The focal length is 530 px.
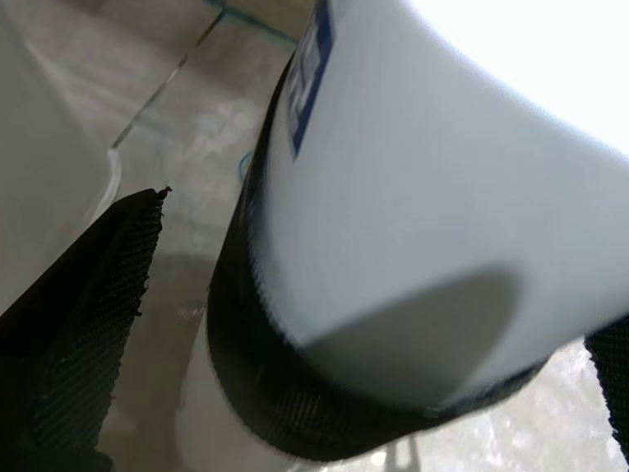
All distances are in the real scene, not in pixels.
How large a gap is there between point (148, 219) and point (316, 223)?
0.055 m

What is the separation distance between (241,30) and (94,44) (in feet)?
0.320

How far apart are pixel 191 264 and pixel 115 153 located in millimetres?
79

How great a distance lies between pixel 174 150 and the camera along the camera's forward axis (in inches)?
12.00

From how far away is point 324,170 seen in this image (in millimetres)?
60

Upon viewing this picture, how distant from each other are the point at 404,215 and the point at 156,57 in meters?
0.317

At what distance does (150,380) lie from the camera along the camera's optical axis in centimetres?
24.3

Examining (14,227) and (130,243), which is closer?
(130,243)

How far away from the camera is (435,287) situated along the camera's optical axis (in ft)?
0.202

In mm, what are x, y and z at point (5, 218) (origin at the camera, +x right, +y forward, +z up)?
(-119, 199, 7)

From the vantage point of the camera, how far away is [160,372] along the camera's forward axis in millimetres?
246

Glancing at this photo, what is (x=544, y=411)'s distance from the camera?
0.284 meters

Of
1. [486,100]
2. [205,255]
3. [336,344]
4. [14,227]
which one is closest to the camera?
[486,100]

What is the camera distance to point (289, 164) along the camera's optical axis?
0.066 meters

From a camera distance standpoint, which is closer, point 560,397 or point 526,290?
point 526,290

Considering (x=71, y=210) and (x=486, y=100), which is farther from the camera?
(x=71, y=210)

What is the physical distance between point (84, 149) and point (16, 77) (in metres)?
0.066

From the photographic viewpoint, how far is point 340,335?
7.6 cm

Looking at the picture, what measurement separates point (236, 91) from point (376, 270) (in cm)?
29.7

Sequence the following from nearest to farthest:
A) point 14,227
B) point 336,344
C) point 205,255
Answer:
point 336,344, point 14,227, point 205,255

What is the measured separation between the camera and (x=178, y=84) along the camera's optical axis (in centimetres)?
32.8

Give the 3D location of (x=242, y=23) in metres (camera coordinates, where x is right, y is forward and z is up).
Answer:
(-0.051, 0.367, 0.149)

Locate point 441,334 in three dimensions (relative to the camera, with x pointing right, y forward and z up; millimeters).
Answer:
(16, 67, -12)
